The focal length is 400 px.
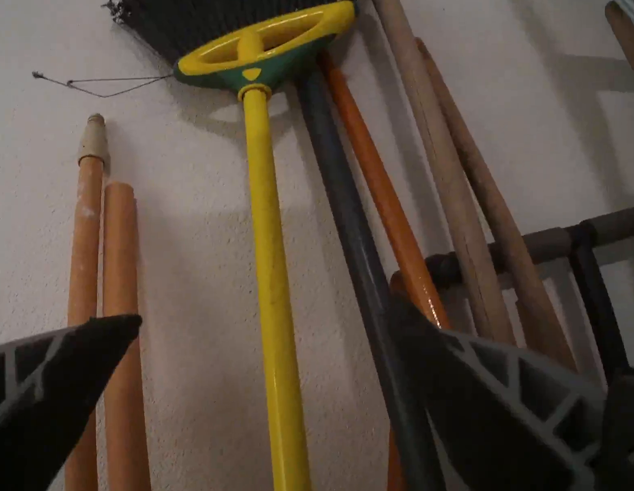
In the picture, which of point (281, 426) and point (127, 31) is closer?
point (281, 426)

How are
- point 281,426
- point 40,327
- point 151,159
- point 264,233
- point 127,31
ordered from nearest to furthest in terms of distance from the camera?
point 281,426
point 264,233
point 40,327
point 151,159
point 127,31

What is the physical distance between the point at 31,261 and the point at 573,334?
0.612 m

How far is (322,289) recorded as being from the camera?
0.420 m

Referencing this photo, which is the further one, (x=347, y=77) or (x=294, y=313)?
(x=347, y=77)

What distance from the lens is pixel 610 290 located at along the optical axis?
1.629 feet

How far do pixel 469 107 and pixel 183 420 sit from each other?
511 millimetres

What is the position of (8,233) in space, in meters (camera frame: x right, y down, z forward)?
(-0.325, -0.009, 0.363)

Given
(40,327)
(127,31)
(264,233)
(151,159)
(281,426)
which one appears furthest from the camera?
(127,31)

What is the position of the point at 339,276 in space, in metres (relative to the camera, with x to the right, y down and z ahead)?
(0.025, 0.033, 0.427)

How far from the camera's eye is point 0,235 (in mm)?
360

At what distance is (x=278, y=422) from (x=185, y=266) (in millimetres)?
204

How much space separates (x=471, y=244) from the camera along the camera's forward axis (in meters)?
0.385

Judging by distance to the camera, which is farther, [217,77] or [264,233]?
[217,77]

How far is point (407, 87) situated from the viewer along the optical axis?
44.0cm

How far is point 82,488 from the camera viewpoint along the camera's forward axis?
0.814 feet

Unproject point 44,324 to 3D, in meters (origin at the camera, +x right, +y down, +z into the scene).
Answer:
(-0.266, 0.082, 0.349)

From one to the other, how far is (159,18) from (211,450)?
0.470 m

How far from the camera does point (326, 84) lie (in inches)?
17.65

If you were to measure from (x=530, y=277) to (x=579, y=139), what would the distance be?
31.9 centimetres

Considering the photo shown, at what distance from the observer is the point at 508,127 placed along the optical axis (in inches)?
20.99

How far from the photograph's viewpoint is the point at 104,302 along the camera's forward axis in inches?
12.43

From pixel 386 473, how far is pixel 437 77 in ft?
1.449
